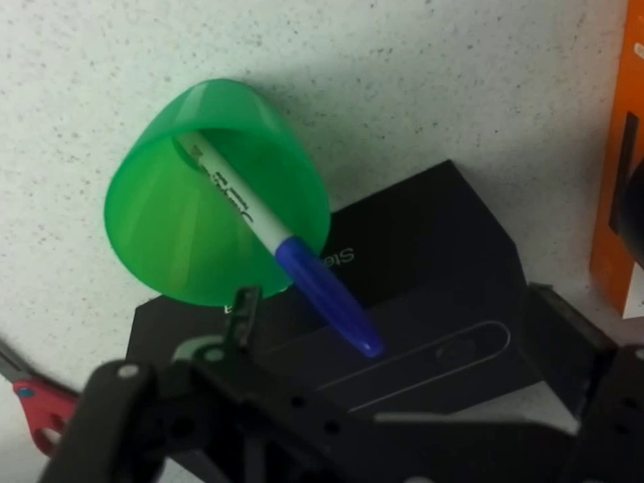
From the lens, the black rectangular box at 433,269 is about 0.208 m away.
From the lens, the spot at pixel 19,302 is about 0.278 m away.
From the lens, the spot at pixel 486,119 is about 0.250 m away.
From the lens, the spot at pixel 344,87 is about 0.229 m away.
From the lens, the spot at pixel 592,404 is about 0.094 m away.
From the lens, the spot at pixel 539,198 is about 0.284 m away.
